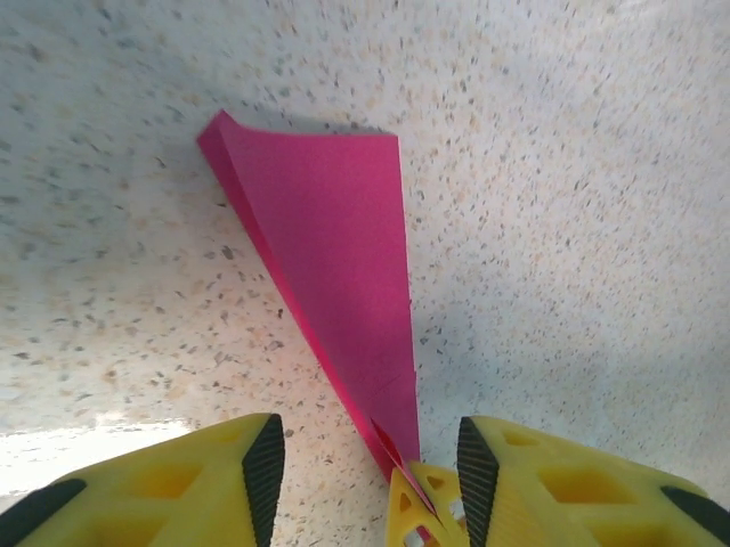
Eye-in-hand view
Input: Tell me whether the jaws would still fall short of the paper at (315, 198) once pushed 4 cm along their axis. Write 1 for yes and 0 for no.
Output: 1
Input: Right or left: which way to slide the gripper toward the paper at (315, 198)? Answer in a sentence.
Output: Aligning the TCP with the paper at (315, 198) requires a shift to the left.
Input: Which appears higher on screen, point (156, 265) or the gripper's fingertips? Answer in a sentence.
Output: In the picture, point (156, 265) appears higher than the gripper's fingertips.
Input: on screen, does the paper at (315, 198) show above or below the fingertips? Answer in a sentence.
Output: The paper at (315, 198) appears above the fingertips in the camera image.
